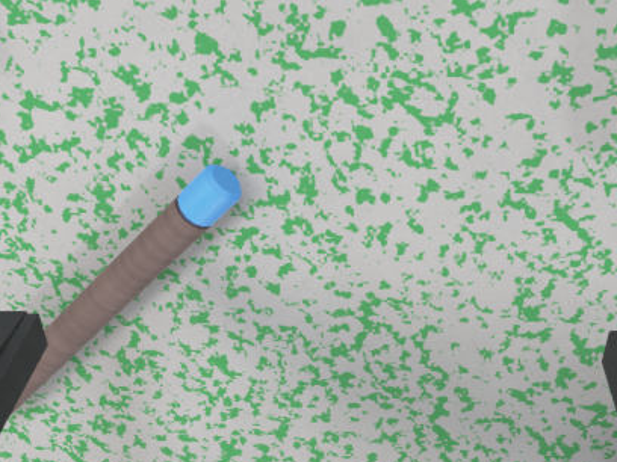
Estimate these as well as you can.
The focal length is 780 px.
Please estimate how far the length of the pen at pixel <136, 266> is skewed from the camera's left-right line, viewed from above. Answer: 48°
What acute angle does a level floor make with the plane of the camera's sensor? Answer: 34°
